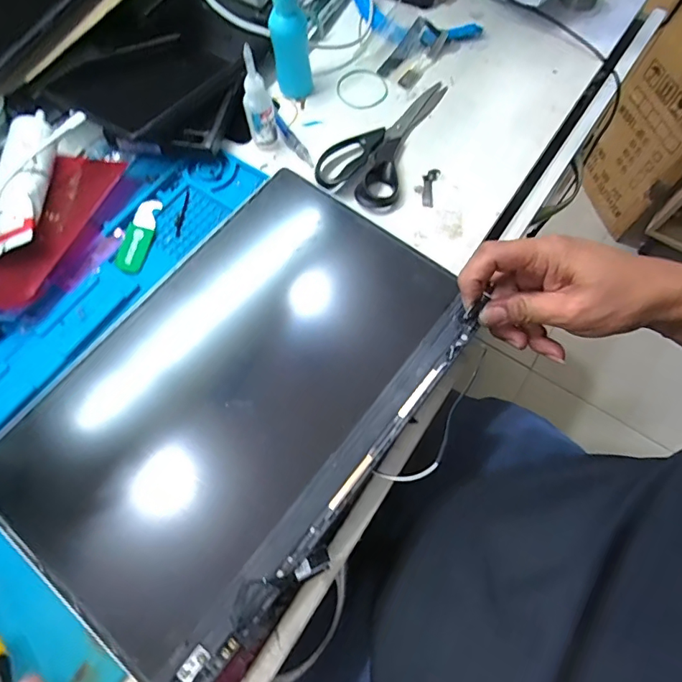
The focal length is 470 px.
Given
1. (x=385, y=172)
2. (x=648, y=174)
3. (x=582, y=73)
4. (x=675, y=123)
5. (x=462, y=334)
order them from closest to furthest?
(x=462, y=334) → (x=385, y=172) → (x=582, y=73) → (x=675, y=123) → (x=648, y=174)

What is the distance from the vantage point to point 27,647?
11.74 inches

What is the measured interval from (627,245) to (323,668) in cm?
130.4

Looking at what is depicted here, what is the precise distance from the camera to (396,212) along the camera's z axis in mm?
421

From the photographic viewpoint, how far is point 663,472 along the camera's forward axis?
27.6 centimetres

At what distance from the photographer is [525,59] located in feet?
1.638

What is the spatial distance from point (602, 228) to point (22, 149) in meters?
1.344

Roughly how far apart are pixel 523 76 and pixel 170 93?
44.0 centimetres

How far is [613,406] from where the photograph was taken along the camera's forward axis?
108.3 cm

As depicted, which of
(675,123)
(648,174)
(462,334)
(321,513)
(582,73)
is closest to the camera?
(321,513)

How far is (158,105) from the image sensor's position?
0.624 meters

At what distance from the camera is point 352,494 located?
32.1 cm

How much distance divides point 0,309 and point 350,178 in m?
0.316

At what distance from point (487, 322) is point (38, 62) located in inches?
18.87

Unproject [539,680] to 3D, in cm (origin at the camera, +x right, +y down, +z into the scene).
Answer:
(10.0, 17.1, 23.6)

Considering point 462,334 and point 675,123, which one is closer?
point 462,334

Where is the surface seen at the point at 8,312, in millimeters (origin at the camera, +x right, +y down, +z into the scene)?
(-268, -23, 378)

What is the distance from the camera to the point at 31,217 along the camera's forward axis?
37.1cm

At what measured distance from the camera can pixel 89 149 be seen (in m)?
0.442

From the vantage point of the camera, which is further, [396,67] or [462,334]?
[396,67]

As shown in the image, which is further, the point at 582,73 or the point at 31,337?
the point at 582,73

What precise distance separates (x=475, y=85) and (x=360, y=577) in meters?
0.524

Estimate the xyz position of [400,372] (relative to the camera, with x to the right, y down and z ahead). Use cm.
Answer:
(4.6, 2.5, 36.0)
